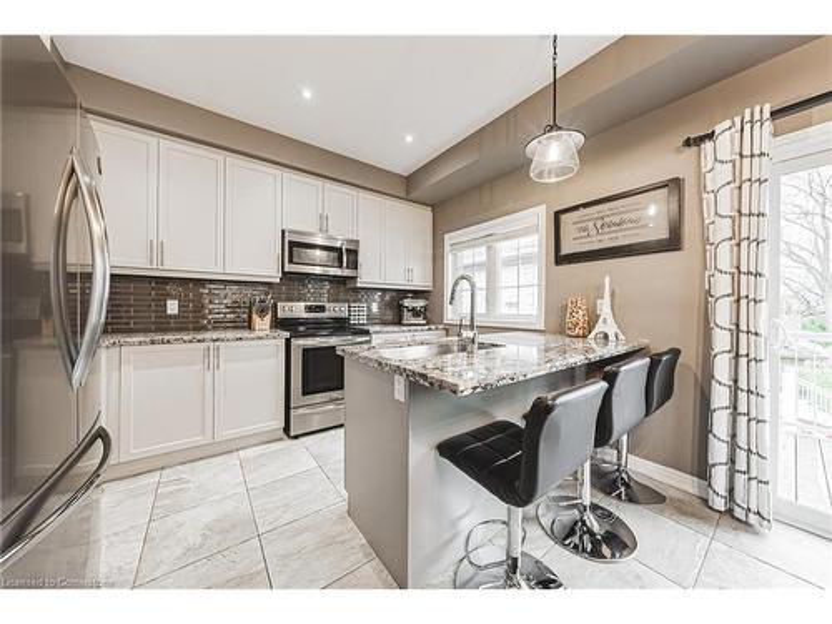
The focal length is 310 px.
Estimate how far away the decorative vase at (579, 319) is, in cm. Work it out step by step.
Opposite edges: (577, 296), (577, 337)
Actual size ≈ 31.4 cm
Apparent size = 337 - 296 = 41 px
Depth = focal length · actual size / apparent size = 310 · 31.4 / 41 = 237.4 cm
